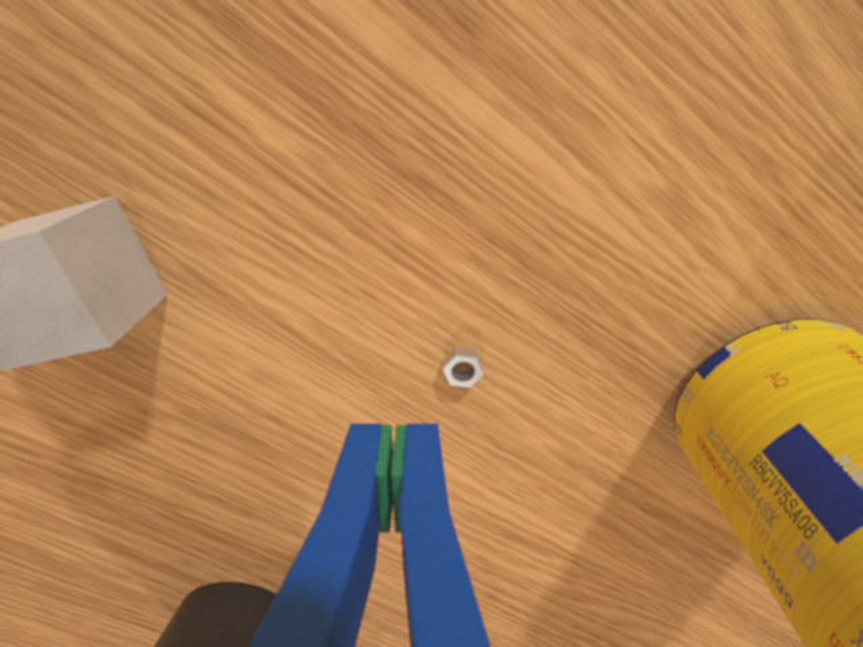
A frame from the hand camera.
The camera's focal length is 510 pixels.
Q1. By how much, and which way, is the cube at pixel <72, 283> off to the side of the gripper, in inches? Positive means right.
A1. -3

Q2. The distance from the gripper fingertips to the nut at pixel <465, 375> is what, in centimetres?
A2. 7

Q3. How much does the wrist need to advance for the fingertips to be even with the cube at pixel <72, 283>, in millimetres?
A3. 31

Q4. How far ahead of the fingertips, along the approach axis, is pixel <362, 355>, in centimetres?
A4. 7

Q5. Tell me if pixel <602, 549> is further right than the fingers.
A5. yes

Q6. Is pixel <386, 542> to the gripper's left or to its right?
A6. left

